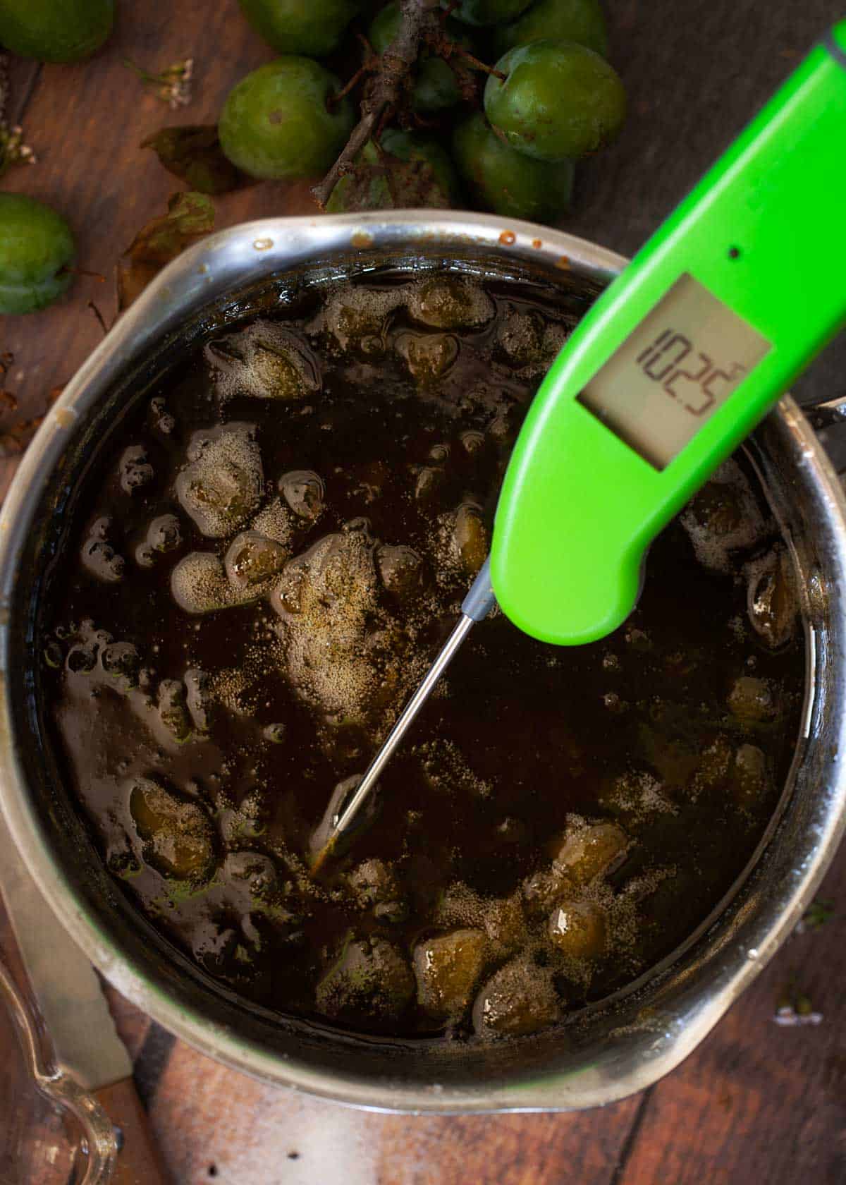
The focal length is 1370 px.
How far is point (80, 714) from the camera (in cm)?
36.3
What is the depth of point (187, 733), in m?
0.357
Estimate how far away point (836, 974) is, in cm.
41.5
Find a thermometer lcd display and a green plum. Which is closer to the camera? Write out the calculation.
Thermometer lcd display: pixel (673, 371), depth ≈ 28.8 cm
Green plum: pixel (555, 99), depth ≈ 34.2 cm
Depths: 28.8 < 34.2
Closer: thermometer lcd display
